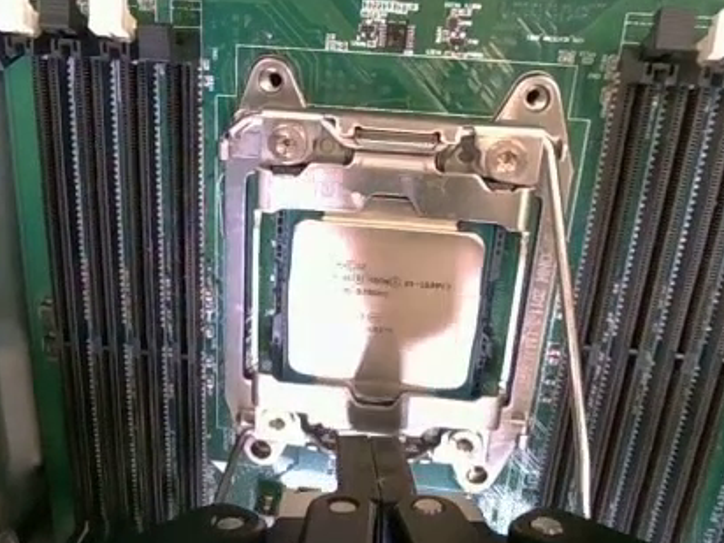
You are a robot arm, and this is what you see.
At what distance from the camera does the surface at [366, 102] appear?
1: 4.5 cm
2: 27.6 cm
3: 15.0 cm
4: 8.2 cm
3

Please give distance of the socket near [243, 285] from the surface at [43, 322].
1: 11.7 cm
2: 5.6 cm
2

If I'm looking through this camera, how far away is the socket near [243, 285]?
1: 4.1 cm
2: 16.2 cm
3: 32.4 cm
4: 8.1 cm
2

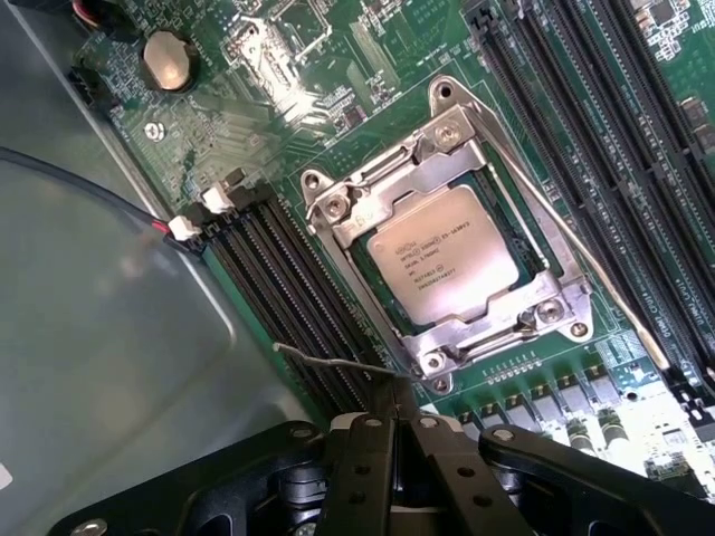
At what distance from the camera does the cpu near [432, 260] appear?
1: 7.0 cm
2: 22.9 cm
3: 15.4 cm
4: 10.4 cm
3

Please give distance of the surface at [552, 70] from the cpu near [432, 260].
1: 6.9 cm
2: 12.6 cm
1

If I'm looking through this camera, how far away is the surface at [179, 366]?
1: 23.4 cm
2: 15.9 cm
2

